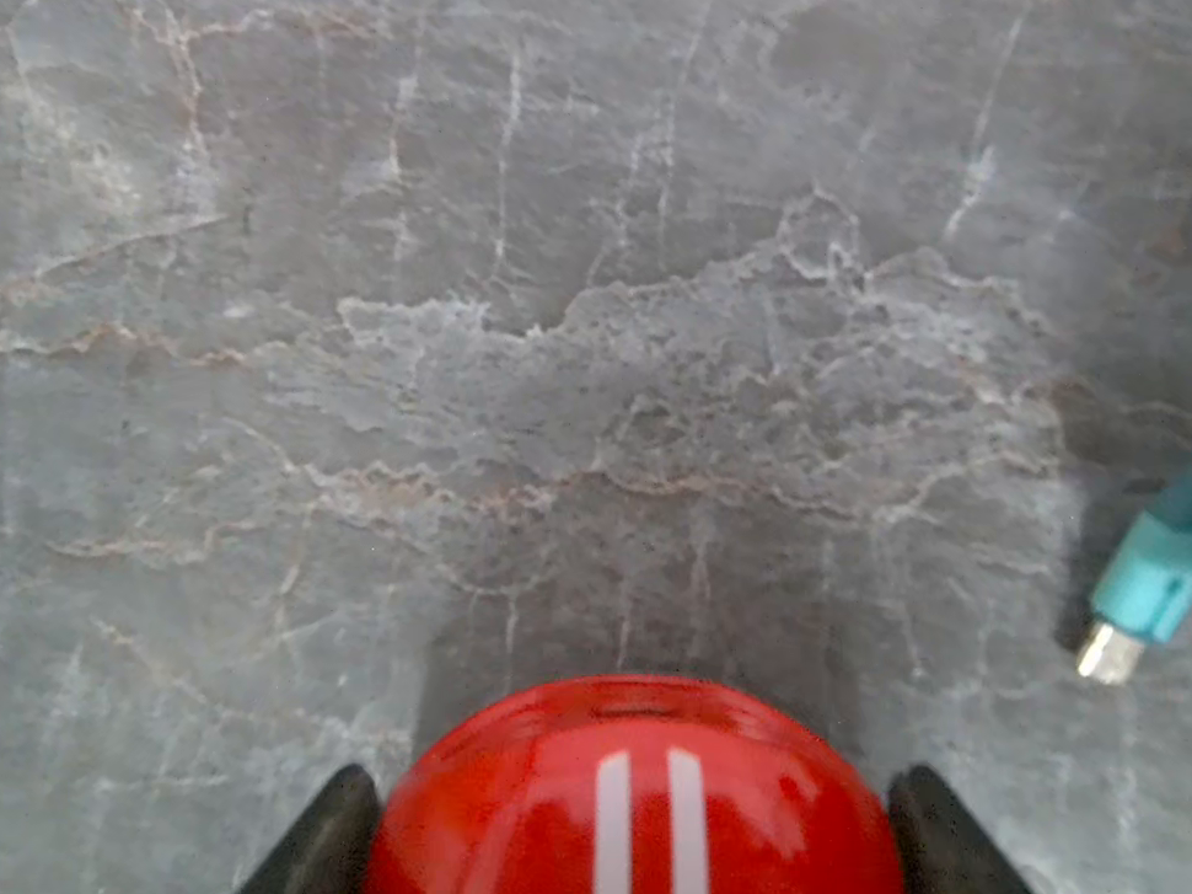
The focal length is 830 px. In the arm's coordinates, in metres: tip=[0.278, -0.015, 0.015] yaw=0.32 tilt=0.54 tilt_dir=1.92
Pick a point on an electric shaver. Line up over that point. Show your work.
Electric shaver: pixel (633, 872)
Going straight down, the gripper lands at: (635, 795)
Offset right in the picture ~ 0.001 m
Offset up in the picture ~ 0.005 m, ignoring height (the point only appears below the landing spot because of the viewpoint)
Picture right, in the arm's axes = (cos(yaw), sin(yaw)) = (cos(0.32), sin(0.32)) = (0.949, 0.315)
Picture up, in the arm's axes = (-sin(yaw), cos(yaw)) = (-0.315, 0.949)
Move = offset right * picture right + offset up * picture up = 0.001 * (0.949, 0.315) + 0.005 * (-0.315, 0.949) = (-0.001, 0.005) m
Goal = tip + move = (0.278, -0.015) + (-0.001, 0.005) = (0.277, -0.010) m
Length of the move = sqrt((-0.001)**2 + 0.005**2) = 0.005 m
Lined up before the move (within 0.02 m)? 0.005 < 0.02, so yes
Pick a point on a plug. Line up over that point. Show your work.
Plug: pixel (1161, 581)
Going straight down, the gripper lands at: (635, 795)
Offset right in the picture ~ 0.063 m
Offset up in the picture ~ 0.021 m
Picture right, in the arm's axes = (cos(yaw), sin(yaw)) = (cos(0.32), sin(0.32)) = (0.949, 0.315)
Picture up, in the arm's axes = (-sin(yaw), cos(yaw)) = (-0.315, 0.949)
Move = offset right * picture right + offset up * picture up = 0.063 * (0.949, 0.315) + 0.021 * (-0.315, 0.949) = (0.053, 0.040) m
Goal = tip + move = (0.278, -0.015) + (0.053, 0.040) = (0.331, 0.025) m
Length of the move = sqrt(0.053**2 + 0.040**2) = 0.066 m
Lined up before the move (within 0.02 m)? 0.066 >= 0.02, so no
